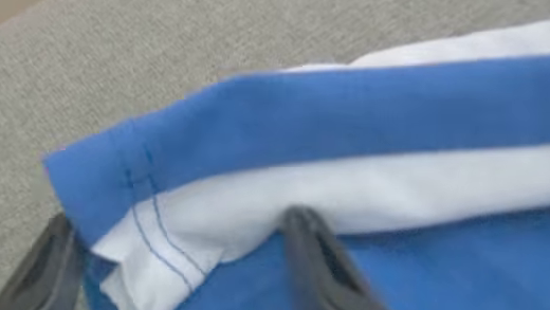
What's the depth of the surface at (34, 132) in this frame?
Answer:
145 millimetres
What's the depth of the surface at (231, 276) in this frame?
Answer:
107 millimetres
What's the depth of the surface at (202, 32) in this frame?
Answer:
167 millimetres
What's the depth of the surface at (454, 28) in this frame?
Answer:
160 millimetres
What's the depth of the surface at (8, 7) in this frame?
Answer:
654 millimetres
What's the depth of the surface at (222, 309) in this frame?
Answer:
102 millimetres
